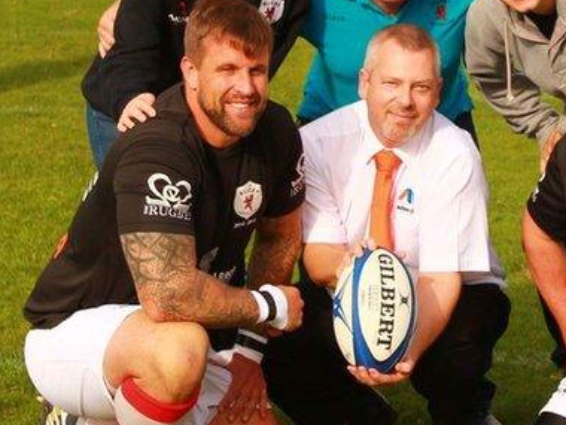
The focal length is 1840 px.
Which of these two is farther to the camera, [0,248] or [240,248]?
[0,248]

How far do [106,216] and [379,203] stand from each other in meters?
0.86

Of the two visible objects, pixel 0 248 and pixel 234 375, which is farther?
pixel 0 248

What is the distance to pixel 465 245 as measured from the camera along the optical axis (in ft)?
18.4

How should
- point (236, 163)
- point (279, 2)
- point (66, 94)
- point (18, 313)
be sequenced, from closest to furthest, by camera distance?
point (236, 163), point (279, 2), point (18, 313), point (66, 94)

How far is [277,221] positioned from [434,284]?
51cm

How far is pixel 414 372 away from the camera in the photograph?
5.67 m

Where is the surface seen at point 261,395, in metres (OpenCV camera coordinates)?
(-0.07, 0.56, 5.68)

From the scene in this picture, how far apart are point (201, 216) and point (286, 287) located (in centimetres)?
34

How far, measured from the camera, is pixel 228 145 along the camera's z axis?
5198 millimetres

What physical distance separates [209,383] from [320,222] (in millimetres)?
612

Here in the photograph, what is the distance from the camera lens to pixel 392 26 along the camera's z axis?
567cm

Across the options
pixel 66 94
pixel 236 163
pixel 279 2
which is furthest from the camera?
pixel 66 94

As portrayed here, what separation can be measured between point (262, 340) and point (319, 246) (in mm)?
340

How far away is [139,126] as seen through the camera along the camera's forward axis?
5206mm

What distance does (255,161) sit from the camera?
5.29 m

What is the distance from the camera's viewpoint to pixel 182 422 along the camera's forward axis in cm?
547

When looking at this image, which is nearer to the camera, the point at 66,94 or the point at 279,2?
the point at 279,2

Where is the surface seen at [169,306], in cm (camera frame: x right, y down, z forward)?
(-31, 25, 499)

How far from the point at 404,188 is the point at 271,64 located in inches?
21.9

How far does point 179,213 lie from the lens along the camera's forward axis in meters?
4.99

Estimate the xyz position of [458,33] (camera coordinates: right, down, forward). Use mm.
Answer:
(597, -610, 6241)

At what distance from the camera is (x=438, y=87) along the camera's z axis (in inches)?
217
